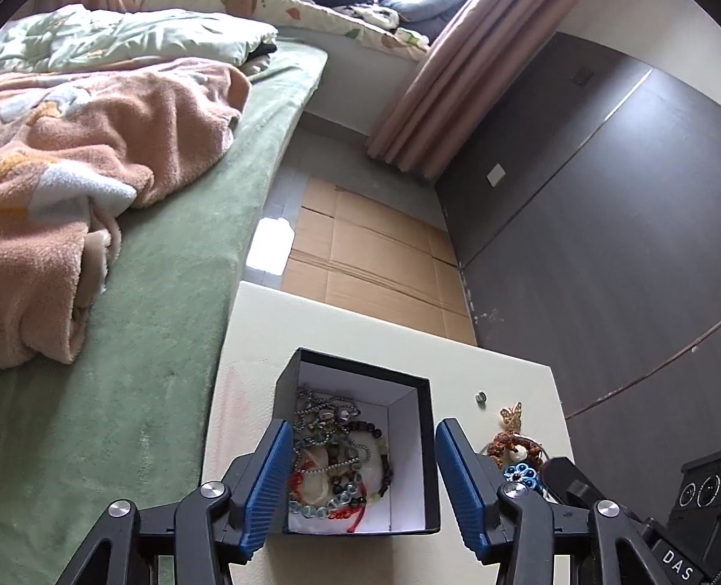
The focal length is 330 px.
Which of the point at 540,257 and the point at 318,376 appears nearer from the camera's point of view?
the point at 318,376

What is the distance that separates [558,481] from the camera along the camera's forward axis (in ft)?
0.423

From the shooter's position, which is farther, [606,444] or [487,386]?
[606,444]

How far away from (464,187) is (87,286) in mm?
1571

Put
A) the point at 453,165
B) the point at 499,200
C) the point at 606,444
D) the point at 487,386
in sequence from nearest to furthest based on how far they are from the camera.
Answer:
the point at 487,386 < the point at 606,444 < the point at 499,200 < the point at 453,165

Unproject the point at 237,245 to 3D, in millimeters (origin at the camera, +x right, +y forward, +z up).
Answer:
(-127, 326, 51)

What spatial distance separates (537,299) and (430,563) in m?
0.892

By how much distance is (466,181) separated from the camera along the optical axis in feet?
4.914

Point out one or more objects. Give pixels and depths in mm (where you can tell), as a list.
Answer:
- black box (416, 396): 240 mm
- pink blanket (47, 181)
- dark wardrobe (629, 235): 656 mm
- green sheet (155, 310): 233 mm

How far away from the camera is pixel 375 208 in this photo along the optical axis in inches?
53.69

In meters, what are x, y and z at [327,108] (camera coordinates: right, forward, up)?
(-0.164, 1.502, 0.948)

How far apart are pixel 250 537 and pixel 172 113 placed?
407 mm

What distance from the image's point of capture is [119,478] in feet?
0.483

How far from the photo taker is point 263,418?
223mm

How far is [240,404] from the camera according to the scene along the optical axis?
22.2 centimetres

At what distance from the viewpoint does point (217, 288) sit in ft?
0.914

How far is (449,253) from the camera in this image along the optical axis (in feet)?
4.593

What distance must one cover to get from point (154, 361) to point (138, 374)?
0.017 m
